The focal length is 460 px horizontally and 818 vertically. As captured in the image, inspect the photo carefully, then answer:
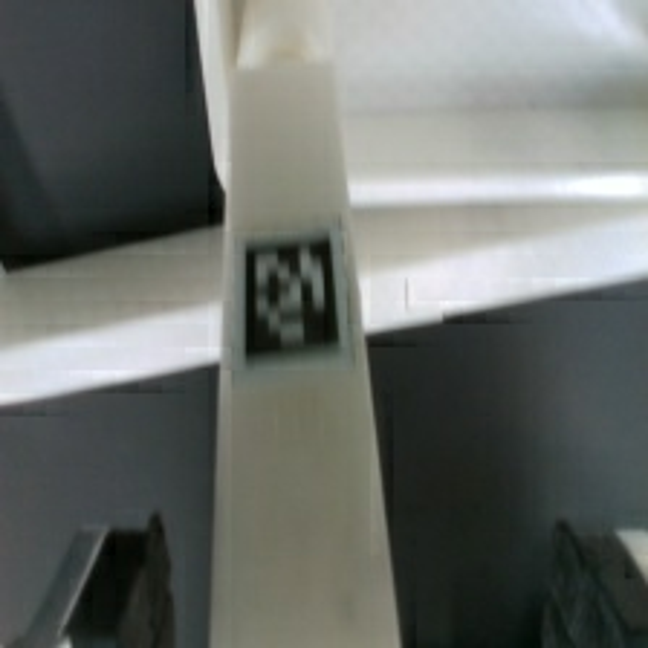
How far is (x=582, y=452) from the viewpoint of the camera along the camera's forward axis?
30.4 cm

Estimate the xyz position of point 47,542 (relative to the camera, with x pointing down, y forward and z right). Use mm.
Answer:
(90, 327, -201)

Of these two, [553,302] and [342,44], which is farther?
[553,302]

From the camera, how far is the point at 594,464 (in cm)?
31.0

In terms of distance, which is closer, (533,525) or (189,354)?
(189,354)

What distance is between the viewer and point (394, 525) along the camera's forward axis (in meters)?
0.334

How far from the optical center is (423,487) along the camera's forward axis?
12.38 inches

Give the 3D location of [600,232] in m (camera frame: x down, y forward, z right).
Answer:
(-0.019, 0.183, 0.109)

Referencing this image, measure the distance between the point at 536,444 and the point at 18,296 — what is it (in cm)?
29.6

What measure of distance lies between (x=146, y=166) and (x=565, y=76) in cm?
17.3

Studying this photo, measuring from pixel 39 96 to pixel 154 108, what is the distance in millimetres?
45

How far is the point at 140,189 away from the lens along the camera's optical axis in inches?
7.94

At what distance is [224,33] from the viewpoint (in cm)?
14.8

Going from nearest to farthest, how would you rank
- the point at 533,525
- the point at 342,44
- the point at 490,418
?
1. the point at 342,44
2. the point at 490,418
3. the point at 533,525

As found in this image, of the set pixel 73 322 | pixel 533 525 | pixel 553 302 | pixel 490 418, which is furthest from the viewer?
pixel 533 525

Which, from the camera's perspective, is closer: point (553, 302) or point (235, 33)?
point (235, 33)

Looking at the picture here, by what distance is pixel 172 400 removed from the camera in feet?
0.873

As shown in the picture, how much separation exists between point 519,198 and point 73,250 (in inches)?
7.80

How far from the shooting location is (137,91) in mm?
182

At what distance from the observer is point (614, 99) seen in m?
0.186

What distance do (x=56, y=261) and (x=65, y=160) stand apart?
37 millimetres

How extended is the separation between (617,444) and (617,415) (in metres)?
0.020

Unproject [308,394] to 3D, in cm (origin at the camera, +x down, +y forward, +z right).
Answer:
(0.9, 9.5, -0.4)
